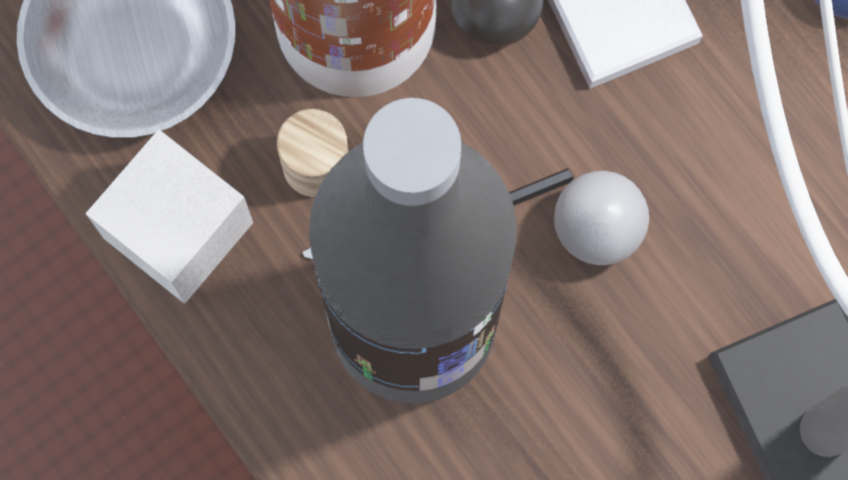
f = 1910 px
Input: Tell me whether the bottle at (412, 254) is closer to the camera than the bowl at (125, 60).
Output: yes
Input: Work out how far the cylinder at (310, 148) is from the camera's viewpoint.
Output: It's roughly 0.857 m from the lens.
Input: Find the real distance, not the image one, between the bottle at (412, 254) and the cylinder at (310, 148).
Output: Approximately 0.216 m.
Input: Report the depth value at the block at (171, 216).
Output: 0.840 m, roughly.
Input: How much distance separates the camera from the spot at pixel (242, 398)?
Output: Roughly 0.872 m from the viewpoint.
